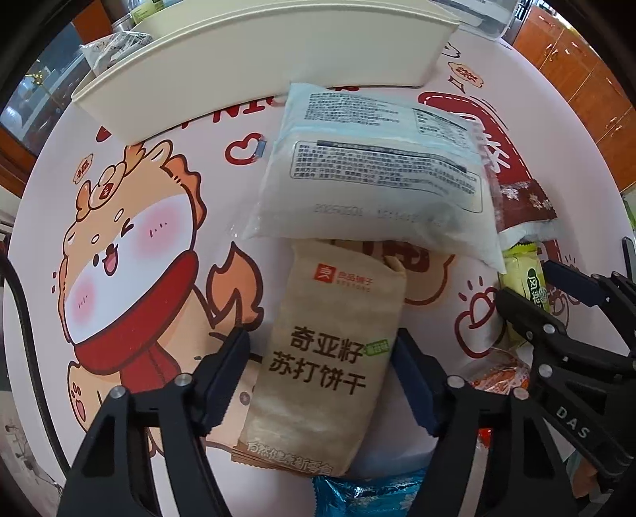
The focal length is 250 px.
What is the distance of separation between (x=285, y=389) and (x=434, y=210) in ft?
0.365

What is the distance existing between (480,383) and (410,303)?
0.209 feet

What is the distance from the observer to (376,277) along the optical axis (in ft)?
0.382

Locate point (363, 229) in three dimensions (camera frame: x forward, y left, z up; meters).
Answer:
(0.112, -0.022, 0.019)

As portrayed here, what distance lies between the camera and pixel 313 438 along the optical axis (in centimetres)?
9.7

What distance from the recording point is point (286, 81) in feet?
0.488

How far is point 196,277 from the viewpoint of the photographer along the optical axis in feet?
0.427

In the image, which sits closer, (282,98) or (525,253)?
(525,253)

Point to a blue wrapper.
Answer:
(366, 493)

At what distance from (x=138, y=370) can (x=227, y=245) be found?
0.334 ft

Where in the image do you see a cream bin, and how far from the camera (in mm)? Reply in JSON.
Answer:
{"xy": [254, 80], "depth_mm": 140}

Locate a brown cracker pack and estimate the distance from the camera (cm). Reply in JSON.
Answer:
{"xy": [329, 353], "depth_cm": 10.7}

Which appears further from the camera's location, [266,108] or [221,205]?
[266,108]

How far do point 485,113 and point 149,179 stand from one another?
0.316m

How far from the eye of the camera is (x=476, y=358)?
0.384 ft

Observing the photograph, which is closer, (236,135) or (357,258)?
(357,258)

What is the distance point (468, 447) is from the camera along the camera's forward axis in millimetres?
42

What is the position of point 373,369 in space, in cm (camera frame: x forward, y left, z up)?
(10.4, -2.6, -4.6)

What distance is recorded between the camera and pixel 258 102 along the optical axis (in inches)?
6.42

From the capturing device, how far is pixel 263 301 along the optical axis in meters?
0.127
